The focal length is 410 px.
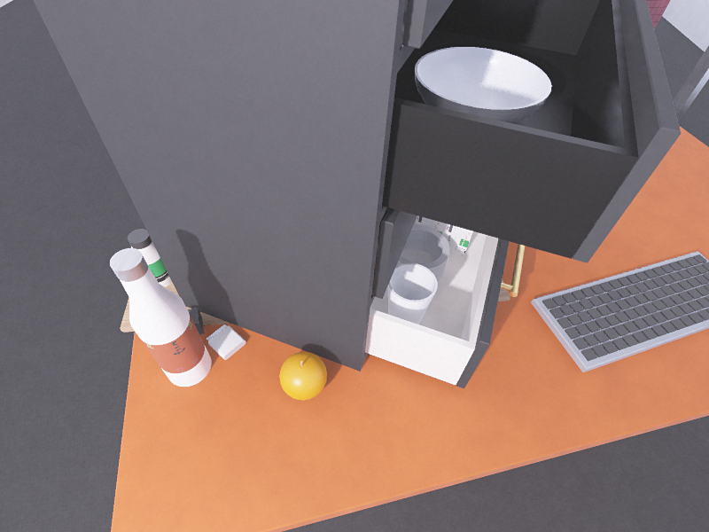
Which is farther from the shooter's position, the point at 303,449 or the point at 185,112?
the point at 303,449

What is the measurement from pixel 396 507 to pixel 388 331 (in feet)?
2.85

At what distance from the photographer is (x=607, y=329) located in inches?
24.63

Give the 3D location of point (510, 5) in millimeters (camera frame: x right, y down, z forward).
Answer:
(225, -376, 590)

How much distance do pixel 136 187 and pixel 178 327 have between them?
0.17 meters

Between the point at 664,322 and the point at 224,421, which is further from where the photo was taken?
the point at 664,322

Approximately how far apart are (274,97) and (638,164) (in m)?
0.26

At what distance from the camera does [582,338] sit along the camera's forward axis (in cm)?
61.7

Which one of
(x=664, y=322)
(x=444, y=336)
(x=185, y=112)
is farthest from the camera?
(x=664, y=322)

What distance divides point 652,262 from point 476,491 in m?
0.82

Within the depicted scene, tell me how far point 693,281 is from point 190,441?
82.7 centimetres

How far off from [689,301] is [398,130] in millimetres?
646

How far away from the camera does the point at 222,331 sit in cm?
60.5

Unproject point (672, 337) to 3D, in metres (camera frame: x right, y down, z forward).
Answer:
(0.486, 0.109, 0.624)

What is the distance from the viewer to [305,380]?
1.695 feet

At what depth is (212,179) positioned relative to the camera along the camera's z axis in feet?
1.31

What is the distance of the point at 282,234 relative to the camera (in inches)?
16.61

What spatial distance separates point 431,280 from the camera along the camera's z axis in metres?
0.56

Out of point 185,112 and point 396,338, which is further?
point 396,338

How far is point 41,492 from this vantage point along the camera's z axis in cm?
114.2

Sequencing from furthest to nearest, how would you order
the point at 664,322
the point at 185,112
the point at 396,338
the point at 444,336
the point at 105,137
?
the point at 664,322, the point at 396,338, the point at 444,336, the point at 105,137, the point at 185,112

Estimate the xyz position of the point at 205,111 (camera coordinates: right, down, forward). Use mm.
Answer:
(-125, -129, 341)

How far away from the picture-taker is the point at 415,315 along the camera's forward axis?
561mm
